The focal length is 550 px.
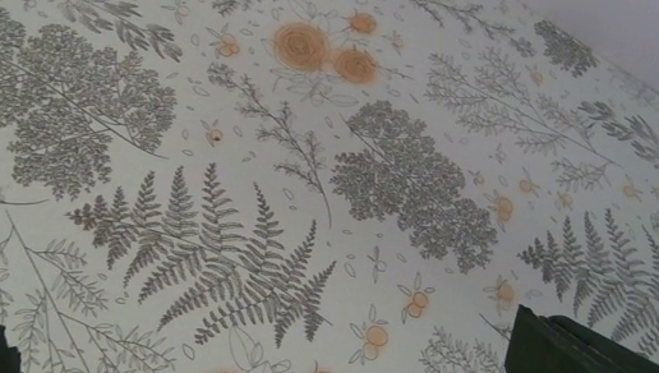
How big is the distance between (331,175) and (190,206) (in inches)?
3.66

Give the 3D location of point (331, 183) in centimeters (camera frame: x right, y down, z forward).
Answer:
(0.0, -0.2, 35.6)

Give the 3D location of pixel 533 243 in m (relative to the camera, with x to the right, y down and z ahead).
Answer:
(0.136, 0.038, 0.392)

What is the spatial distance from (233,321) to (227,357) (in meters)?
0.019

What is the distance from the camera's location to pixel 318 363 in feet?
1.042

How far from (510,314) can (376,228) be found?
0.333ft

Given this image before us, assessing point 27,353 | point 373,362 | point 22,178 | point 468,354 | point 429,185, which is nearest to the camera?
point 27,353

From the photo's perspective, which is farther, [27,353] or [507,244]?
[507,244]

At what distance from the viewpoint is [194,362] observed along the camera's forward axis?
29.5 cm

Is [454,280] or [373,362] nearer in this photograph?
[373,362]

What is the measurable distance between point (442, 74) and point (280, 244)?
0.183 m

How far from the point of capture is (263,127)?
1.158 feet

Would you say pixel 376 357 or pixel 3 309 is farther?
pixel 376 357

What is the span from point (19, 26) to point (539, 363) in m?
0.344

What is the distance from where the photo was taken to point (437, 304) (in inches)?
13.93

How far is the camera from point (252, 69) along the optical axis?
0.364 metres

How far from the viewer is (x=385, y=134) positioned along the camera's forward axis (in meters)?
0.381

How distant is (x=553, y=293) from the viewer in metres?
0.385

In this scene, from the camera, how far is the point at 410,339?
340 millimetres

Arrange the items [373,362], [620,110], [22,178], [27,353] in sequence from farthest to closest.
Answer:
[620,110] → [373,362] → [22,178] → [27,353]

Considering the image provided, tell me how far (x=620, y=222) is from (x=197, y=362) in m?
0.315

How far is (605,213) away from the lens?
420mm

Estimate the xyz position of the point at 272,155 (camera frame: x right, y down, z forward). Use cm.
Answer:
(-3.7, -2.0, 34.9)
